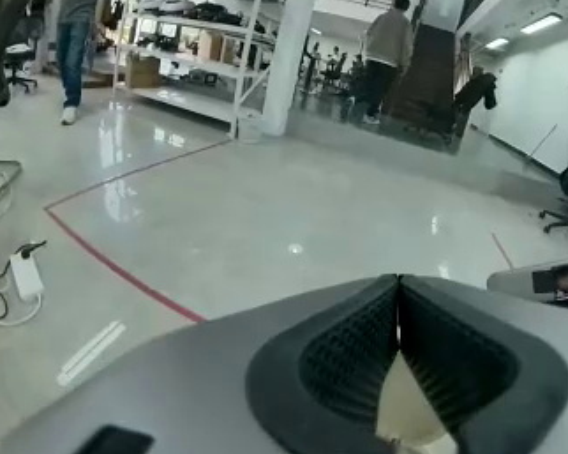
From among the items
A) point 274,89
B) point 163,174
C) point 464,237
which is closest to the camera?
point 464,237

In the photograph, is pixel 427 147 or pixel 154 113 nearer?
pixel 427 147

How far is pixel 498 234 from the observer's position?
1.55 m

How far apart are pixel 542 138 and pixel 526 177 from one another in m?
1.52

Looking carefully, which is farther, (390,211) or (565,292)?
(390,211)

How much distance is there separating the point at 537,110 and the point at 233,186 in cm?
453.5

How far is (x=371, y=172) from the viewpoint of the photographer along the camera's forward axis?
2.32m

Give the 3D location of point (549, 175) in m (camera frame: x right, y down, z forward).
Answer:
(3.173, -0.435, 2.146)

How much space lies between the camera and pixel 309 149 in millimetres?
2646

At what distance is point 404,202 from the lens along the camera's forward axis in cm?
187.3

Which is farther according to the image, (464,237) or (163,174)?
(163,174)

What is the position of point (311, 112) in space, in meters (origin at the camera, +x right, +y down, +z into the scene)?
(0.253, -1.287, 2.884)

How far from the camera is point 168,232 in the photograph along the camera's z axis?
4.340ft

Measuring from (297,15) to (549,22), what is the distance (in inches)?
137.25

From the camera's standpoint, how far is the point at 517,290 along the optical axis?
183mm

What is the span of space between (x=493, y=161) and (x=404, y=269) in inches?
87.62

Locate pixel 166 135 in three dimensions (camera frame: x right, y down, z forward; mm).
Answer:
(-1070, -739, 2364)

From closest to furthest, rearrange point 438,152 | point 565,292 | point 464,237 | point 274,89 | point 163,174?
point 565,292
point 464,237
point 163,174
point 438,152
point 274,89

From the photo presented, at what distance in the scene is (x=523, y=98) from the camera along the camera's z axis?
301.8 centimetres

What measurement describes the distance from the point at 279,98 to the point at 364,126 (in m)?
0.99

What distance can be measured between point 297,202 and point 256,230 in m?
0.40

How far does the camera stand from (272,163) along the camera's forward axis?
7.177 feet

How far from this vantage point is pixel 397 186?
6.924 feet
